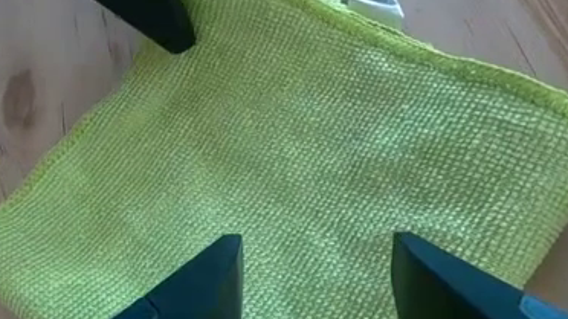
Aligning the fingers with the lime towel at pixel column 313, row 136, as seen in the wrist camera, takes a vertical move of 9 millimetres up.
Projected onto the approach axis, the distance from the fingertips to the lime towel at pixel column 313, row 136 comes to 60 millimetres.
